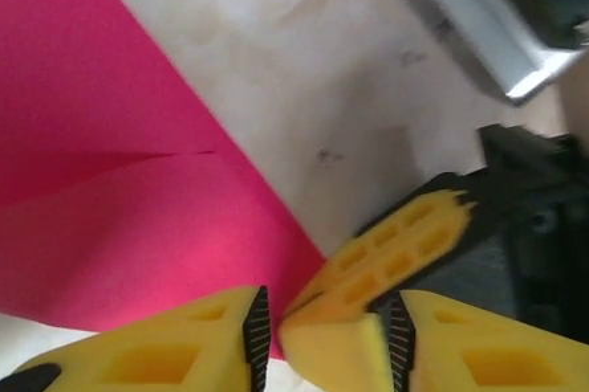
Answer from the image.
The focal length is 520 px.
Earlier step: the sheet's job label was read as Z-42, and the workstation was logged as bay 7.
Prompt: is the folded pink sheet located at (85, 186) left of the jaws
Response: yes

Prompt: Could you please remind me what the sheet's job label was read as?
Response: The sheet's job label was read as Z-42.

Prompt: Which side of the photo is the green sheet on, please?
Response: The left; it's pinkish-red, not green.

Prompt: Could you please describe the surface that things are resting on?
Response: A pale, mottled, beige surface

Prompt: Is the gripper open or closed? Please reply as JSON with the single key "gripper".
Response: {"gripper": "open"}

